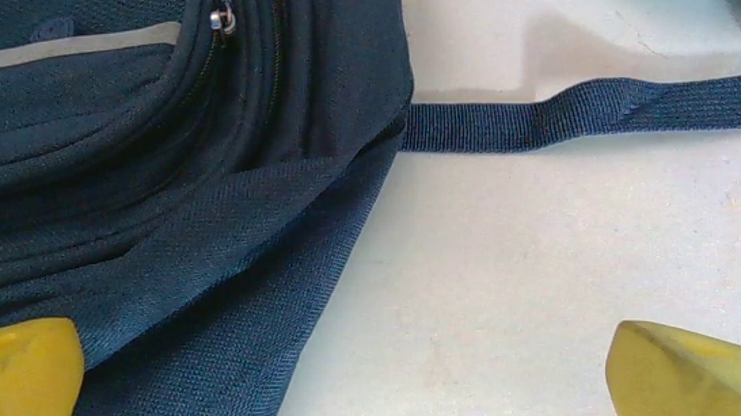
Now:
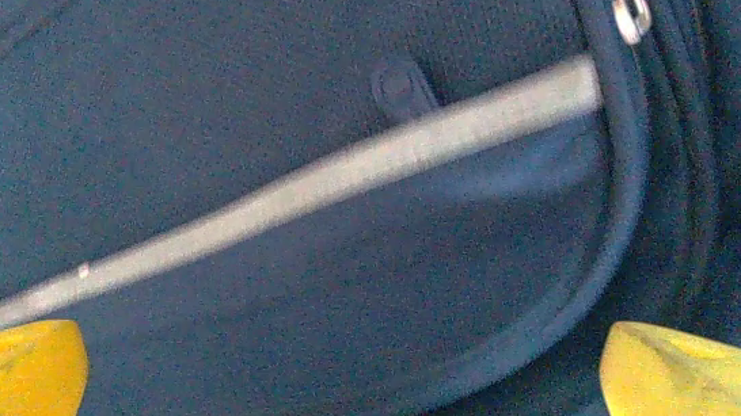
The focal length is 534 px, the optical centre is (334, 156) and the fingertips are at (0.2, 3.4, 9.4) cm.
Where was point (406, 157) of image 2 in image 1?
[33, 54]
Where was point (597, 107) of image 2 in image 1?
[170, 42]
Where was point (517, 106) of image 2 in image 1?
[119, 37]
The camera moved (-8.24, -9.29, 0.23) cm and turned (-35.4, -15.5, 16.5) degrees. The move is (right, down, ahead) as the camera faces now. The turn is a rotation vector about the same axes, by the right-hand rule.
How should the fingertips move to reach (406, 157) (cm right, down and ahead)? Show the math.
Same point in image 1: (33, 54)
Lens distortion: small
Without the rotation = (33, 54) rotated by (35.4, 15.5, -16.5) degrees = (73, -241)
Disparity in y = -241 − 157 = -398 px
Pixels from centre = -241 − 156 = -397 px
Depth = (focal length × move down − pixels from centre × move ahead) ÷ disparity = (534 × (-9.29) − (-397) × 0.23) ÷ (-398) = (-4960.86 − (-91.31)) ÷ (-398) = -4869.55 ÷ (-398) = 12.2 cm
Right of the camera = (x − centre x) × depth ÷ focal length = (406 − 334) × 12.2 ÷ 534 = 1.6 cm
Down from the camera = (y − centre y) × depth ÷ focal length = (157 − 156) × 12.2 ÷ 534 = 0.0 cm
From the fingertips = (right, down, depth) − fingertips = (1.6, 0.0, 12.2) − (0.2, 3.4, 9.4) = (1.4, -3.4, 2.8) cm
Between the fingers? no
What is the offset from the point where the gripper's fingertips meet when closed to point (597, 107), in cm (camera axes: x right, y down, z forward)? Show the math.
Same point in image 1: (170, 42)
Lens distortion: small
Without the rotation = (170, 42) rotated by (35.4, 15.5, -16.5) degrees = (199, -336)
Disparity in y = -336 − 107 = -443 px
Pixels from centre = -336 − 156 = -492 px
Depth = (focal length × move down − pixels from centre × move ahead) ÷ disparity = (534 × (-9.29) − (-492) × 0.23) ÷ (-443) = (-4960.86 − (-113.16)) ÷ (-443) = -4847.7 ÷ (-443) = 10.9 cm
Right of the camera = (x − centre x) × depth ÷ focal length = (597 − 334) × 10.9 ÷ 534 = 5.4 cm
Down from the camera = (y − centre y) × depth ÷ focal length = (107 − 156) × 10.9 ÷ 534 = -1.0 cm
From the fingertips = (right, down, depth) − fingertips = (5.4, -1.0, 10.9) − (0.2, 3.4, 9.4) = (5.2, -4.4, 1.5) cm
Between the fingers? no
